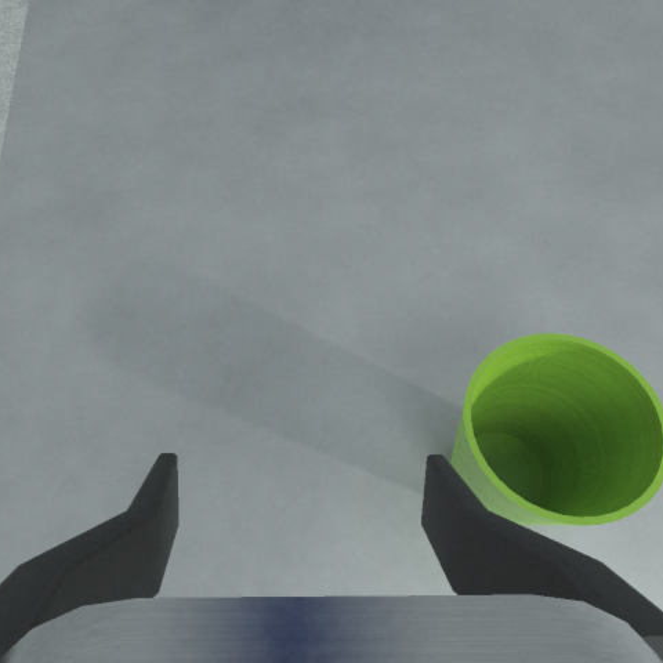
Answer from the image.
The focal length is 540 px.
In the plane normal to the approach direction, the tool must move to align with the point at (205, 97) by 6.6 centimetres to the left and 16.9 centimetres up.
The side-to-side move that centers the gripper on the point at (181, 405) is 6.9 centimetres to the left.
The separation between the fingertips and the cup measures 19.2 centimetres.
The estimated depth of the point at (181, 405) from the camera is 35.9 centimetres.
The distance between the lens and the point at (205, 97) is 48.1 centimetres.
